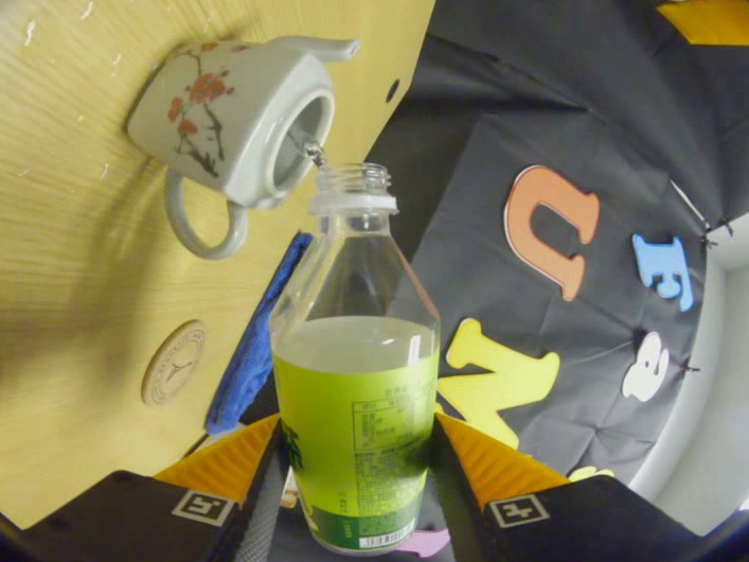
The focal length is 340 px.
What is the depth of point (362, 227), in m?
0.11
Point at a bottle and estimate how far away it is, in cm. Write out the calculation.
Pixel: (355, 316)
Endpoints: (274, 364), (436, 355)
Span in the image = sqrt((436 - 274)^2 + (364 - 355)^2) = 162 px
True span ≈ 5.2 cm
Depth = focal length * true span / span in the image = 340 * 5.2 / 162 = 10.9 cm
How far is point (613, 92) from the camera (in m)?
0.66
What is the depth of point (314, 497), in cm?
10.4
